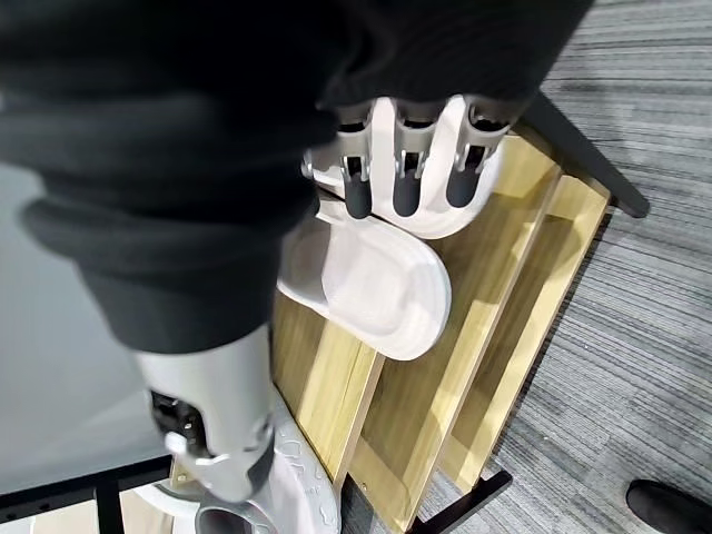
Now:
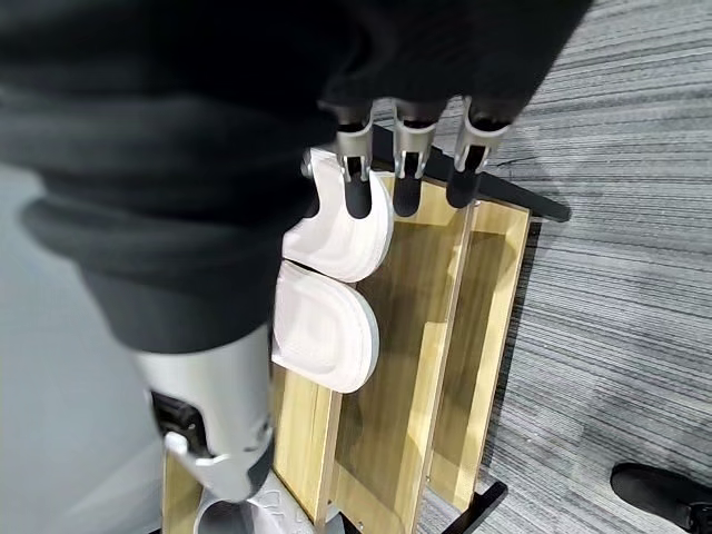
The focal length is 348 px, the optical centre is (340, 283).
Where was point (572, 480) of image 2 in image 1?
[584, 484]
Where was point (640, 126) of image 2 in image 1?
out of view
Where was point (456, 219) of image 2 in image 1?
[536, 192]
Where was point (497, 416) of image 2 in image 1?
[517, 408]
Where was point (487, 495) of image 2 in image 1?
[491, 482]
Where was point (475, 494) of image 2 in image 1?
[480, 479]
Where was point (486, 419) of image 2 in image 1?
[508, 410]
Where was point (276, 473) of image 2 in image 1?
[298, 424]
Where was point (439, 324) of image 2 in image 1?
[490, 304]
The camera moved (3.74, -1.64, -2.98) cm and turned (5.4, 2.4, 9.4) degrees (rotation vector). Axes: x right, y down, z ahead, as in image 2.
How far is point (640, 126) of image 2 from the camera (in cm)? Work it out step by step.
Same point in image 1: out of view, so can't triangulate
Depth by eye ≈ 51.5 cm
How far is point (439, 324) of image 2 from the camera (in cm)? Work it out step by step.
Same point in image 1: (490, 304)
Lens distortion: small
Without the rotation = (490, 304) rotated by (-5.4, -2.4, -9.4) degrees = (478, 313)
Shift in x = 478 − 439 = 39 px
Pixels from centre = 478 − 340 = 138 px
Depth = (focal length × move right − pixels from centre × move ahead) / shift = (348 × 3.74 − 138 × (-2.98)) / 39 = (1301.52 − (-411.24)) / 39 = 1712.76 / 39 = 43.9 cm
